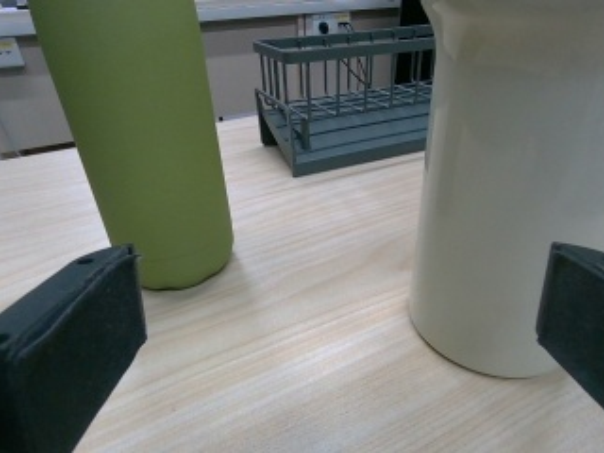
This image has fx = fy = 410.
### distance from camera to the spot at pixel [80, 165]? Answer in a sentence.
It's roughly 16.4 in from the lens.

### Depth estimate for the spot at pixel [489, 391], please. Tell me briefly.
6.7 in.

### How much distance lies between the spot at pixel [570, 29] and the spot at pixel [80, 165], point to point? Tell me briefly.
Estimated: 16.9 in.

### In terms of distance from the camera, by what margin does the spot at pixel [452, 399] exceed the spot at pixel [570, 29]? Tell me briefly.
Approximately 2.5 in.

